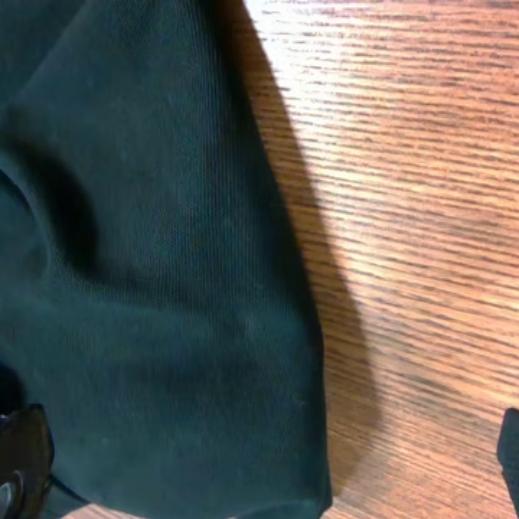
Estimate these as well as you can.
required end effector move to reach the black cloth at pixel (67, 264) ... Left: 0.071 m, up: 0.006 m, forward: 0.065 m.
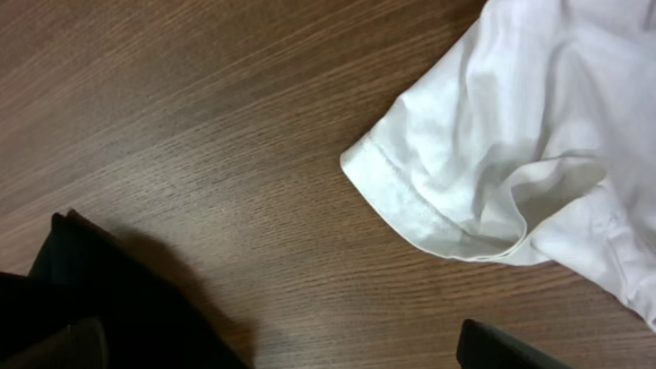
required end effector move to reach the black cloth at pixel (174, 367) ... Left: 0.083 m, down: 0.143 m, forward: 0.114 m.
